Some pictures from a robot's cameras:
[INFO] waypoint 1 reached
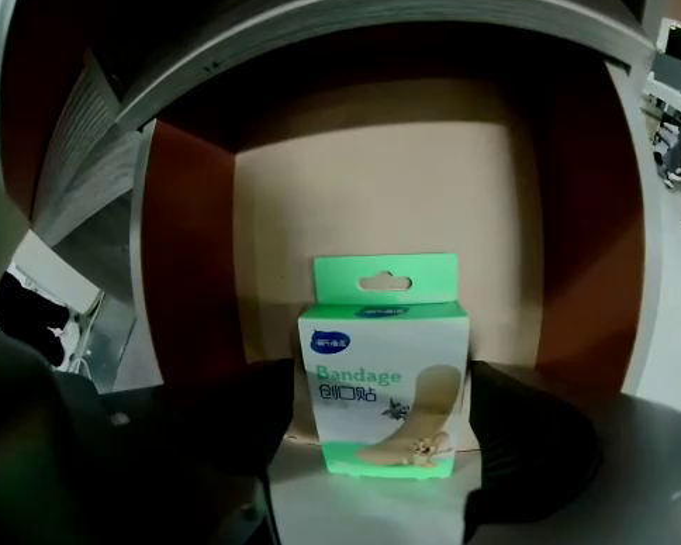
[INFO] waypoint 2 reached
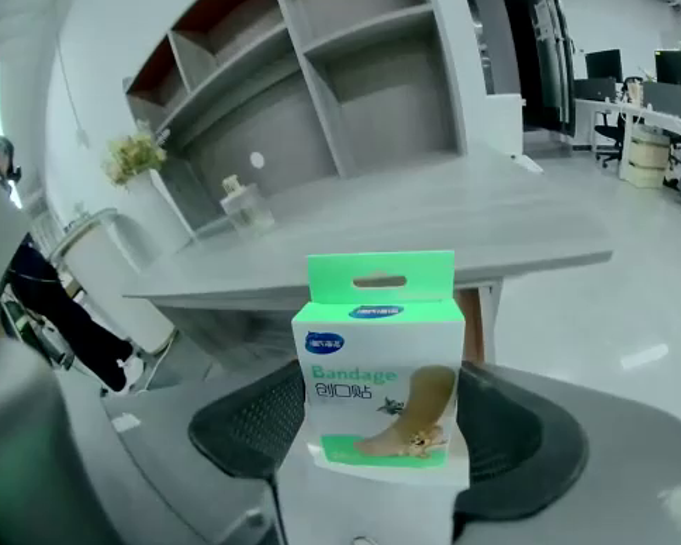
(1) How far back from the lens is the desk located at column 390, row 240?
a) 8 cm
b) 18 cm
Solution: b
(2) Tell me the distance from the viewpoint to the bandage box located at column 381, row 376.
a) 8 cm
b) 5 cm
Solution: a
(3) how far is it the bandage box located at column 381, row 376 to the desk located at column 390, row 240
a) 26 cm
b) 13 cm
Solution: b
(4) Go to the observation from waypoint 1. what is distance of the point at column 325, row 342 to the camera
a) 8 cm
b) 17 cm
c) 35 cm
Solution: a
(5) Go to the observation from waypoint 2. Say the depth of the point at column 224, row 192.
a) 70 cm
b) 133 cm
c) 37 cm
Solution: a
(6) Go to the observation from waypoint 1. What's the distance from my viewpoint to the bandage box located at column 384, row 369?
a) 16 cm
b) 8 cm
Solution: b
